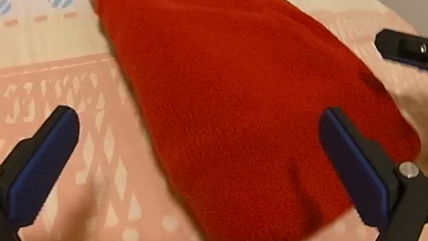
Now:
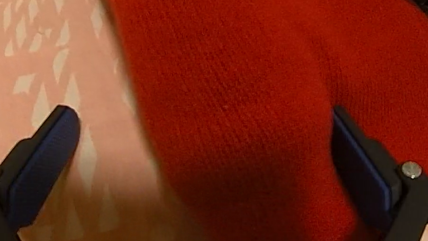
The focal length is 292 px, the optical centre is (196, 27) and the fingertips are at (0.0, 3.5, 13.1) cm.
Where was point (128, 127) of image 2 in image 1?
[147, 157]
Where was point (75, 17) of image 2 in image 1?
[107, 90]
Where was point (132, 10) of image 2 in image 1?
[148, 87]
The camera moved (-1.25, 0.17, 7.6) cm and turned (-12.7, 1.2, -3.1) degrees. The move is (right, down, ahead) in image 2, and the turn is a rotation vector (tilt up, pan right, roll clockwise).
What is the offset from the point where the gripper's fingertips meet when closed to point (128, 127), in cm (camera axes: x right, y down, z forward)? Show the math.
Same point in image 1: (147, 157)
Lens distortion: too large to triangulate
Depth: about 11.2 cm
Right of the camera: about -2.8 cm
Down from the camera: about 4.1 cm
Offset = (right, down, depth) - fingertips = (-2.8, 4.1, 11.2) - (0.0, 3.5, 13.1) = (-2.8, 0.6, -1.9) cm
Is that point where the fingertips would close? maybe
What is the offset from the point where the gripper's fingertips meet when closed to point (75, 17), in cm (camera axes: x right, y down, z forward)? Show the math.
Same point in image 1: (107, 90)
Lens distortion: small
With the camera's turn undone = (107, 90) rotated by (12.7, -1.2, 3.1) degrees = (101, 20)
Parallax in x = 101 - 75 = 26 px
Pixels from centre = 101 - 196 = -95 px
Depth = (focal length * move right - pixels from centre * move ahead) / parallax = (292 * (-1.25) - (-95) * 7.6) / 26 = (-365 - (-722)) / 26 = 357 / 26 = 13.7 cm
Right of the camera: about -6.0 cm
Down from the camera: about -0.5 cm
Offset = (right, down, depth) - fingertips = (-6.0, -0.5, 13.7) - (0.0, 3.5, 13.1) = (-6.0, -4.0, 0.6) cm
Is that point where the fingertips would close? no
